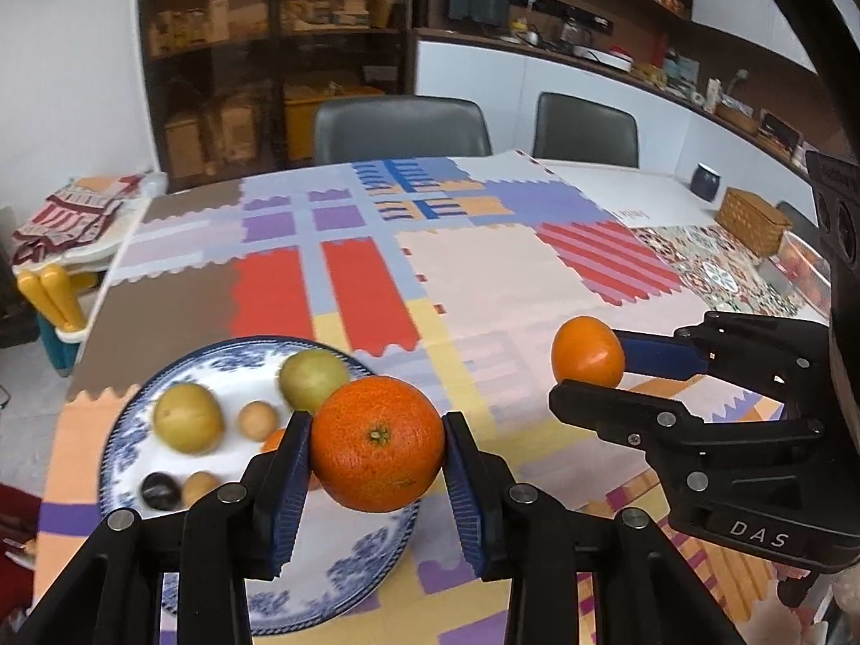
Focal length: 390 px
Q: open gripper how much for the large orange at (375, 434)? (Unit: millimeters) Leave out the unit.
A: 37
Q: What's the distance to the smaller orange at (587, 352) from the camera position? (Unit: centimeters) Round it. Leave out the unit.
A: 13
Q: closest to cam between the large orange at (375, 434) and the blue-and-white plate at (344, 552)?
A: large orange
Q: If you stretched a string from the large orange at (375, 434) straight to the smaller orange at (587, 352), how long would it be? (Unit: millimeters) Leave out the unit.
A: 90
